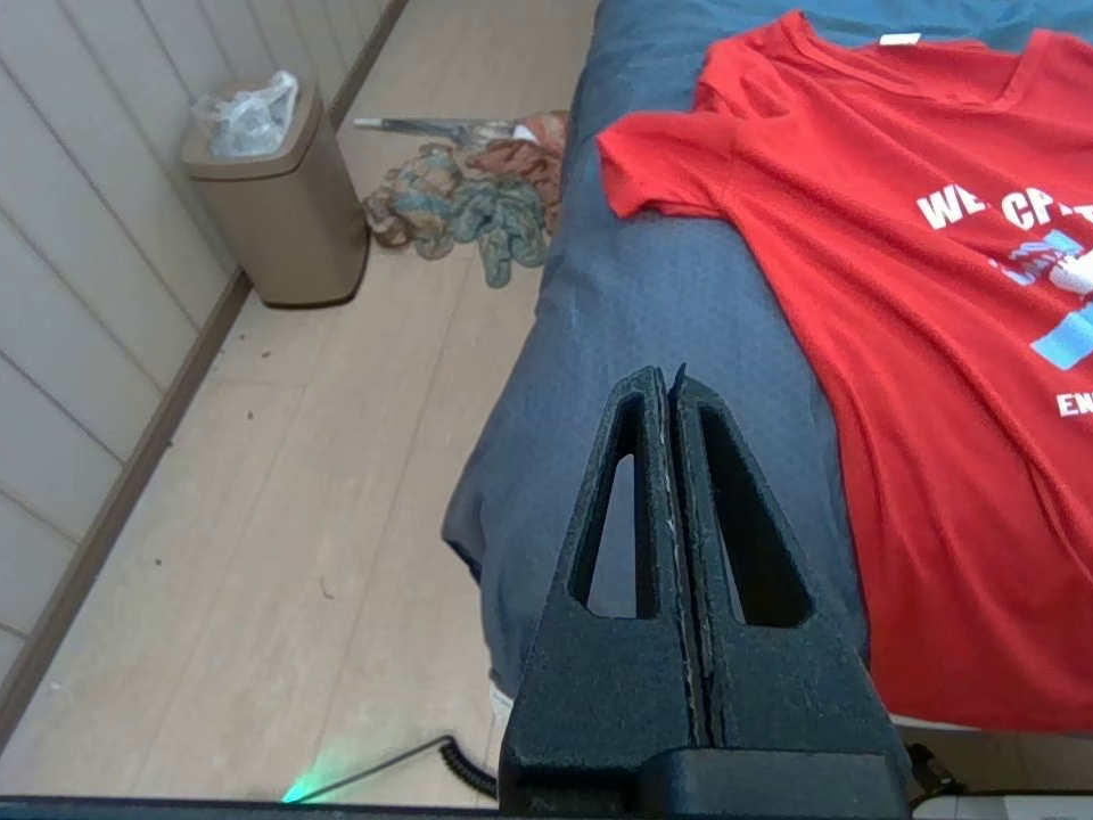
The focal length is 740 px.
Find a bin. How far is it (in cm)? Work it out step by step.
Position in the image: (279, 204)
Edge pixels: (223, 236), (349, 178)
Apparent size = √((349 − 223)² + (236 − 178)²) = 139 px
Real size ≈ 22.8 cm
Depth = focal length × real size / apparent size = 740 × 22.8 / 139 = 121.4 cm
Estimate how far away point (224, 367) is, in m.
1.269
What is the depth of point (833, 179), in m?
0.479
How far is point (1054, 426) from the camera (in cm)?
38.6
